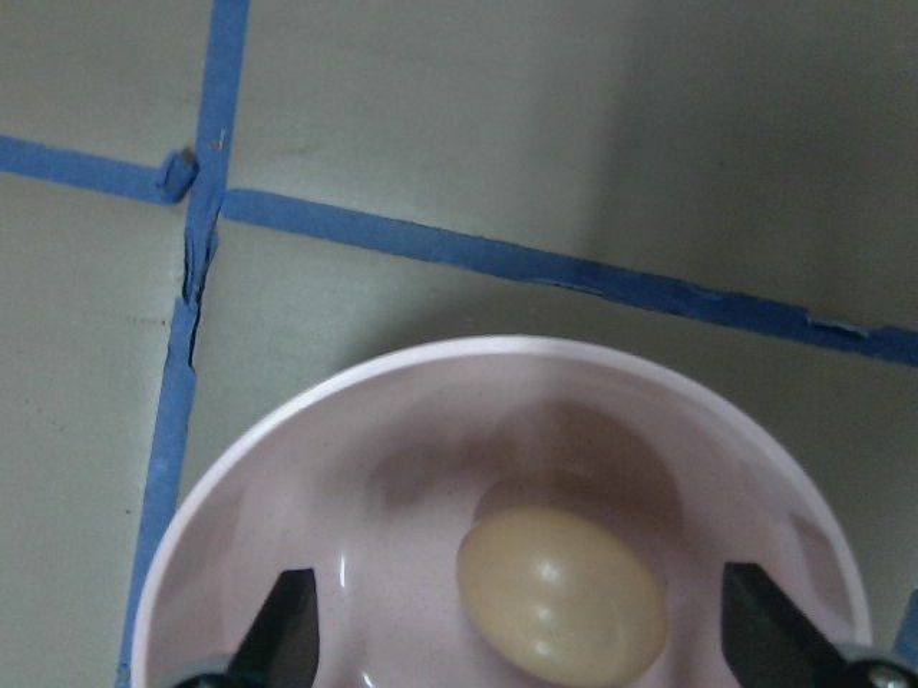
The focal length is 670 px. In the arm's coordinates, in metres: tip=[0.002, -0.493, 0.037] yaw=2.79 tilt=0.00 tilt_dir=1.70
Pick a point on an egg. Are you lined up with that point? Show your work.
Egg: pixel (561, 594)
Spot straight below the gripper: (511, 564)
Gap right in the picture ~ 0.012 m
Gap up in the picture ~ -0.006 m
Picture right, in the arm's axes = (cos(yaw), sin(yaw)) = (cos(2.79), sin(2.79)) = (-0.939, 0.344)
Picture up, in the arm's axes = (-sin(yaw), cos(yaw)) = (-0.344, -0.939)
Move = gap right * picture right + gap up * picture up = 0.012 * (-0.939, 0.344) + (-0.006) * (-0.344, -0.939) = (-0.009, 0.010) m
Target = tip + move = (0.002, -0.493) + (-0.009, 0.010) = (-0.007, -0.483) m
Length of the move = sqrt((-0.009)**2 + 0.010**2) = 0.013 m
Lined up (within 0.02 m)? 0.013 < 0.02, so yes
